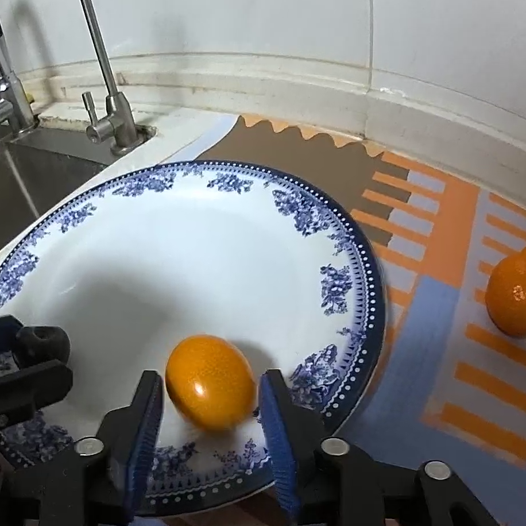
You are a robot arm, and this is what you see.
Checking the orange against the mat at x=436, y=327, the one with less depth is the orange.
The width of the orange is 30 mm.
